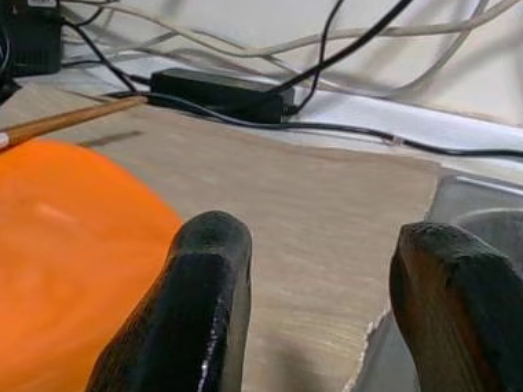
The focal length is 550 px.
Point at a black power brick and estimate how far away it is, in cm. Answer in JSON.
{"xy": [233, 96], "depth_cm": 51.9}
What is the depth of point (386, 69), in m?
0.527
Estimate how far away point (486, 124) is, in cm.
50.4
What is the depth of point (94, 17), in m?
0.614
